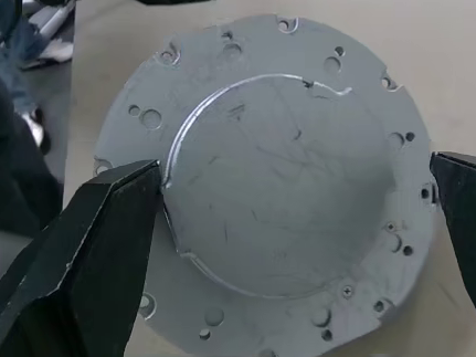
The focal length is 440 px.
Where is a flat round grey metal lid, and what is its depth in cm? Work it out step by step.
Position in the image: (274, 200)
Edge pixels: (224, 23), (318, 356)
Apparent span = √((318 - 224)² + (356 - 23)²) = 346 px
True span ≈ 8.5 cm
Depth = focal length × true span / apparent span = 440 × 8.5 / 346 = 10.8 cm
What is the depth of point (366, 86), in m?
0.112
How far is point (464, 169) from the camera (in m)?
0.088
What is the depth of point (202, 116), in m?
0.105
